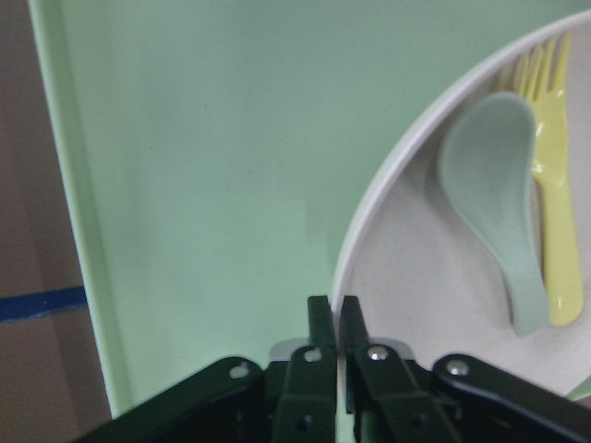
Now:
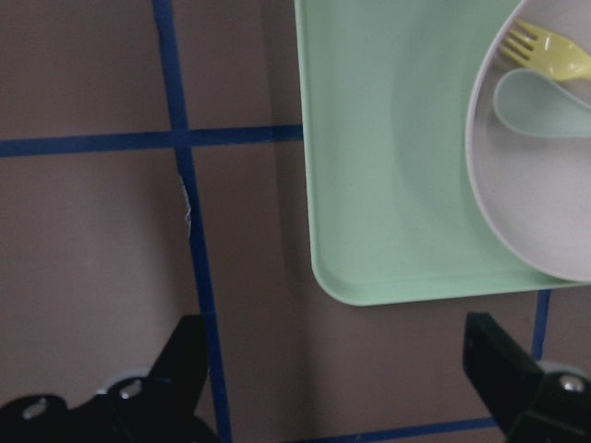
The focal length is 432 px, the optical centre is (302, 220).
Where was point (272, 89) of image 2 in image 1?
[37, 240]
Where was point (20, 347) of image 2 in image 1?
out of view
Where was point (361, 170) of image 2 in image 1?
[196, 335]
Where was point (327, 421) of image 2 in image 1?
out of view
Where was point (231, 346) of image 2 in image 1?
out of view
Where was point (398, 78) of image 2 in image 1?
[239, 210]
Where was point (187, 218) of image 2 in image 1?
out of view
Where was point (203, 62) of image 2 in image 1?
out of view
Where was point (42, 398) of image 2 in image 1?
on the gripper
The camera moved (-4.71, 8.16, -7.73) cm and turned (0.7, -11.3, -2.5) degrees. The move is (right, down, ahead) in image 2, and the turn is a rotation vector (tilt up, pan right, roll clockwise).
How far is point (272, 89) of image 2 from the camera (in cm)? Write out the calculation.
In image 1: (37, 240)
Lens distortion: small
Without the rotation = (37, 240) rotated by (-0.7, 11.3, 2.5) degrees = (142, 234)
Parallax in y = 234 − 89 = 145 px
Pixels from centre = 234 − 220 = 14 px
Depth = (focal length × move down − pixels from centre × move ahead) ÷ parallax = (432 × 8.16 − 14 × (-7.73)) ÷ 145 = (3525.12 − (-108.22)) ÷ 145 = 3633.34 ÷ 145 = 25.1 cm
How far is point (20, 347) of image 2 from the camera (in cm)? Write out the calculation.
In image 1: out of view, so can't triangulate
Depth by eye ≈ 27.7 cm
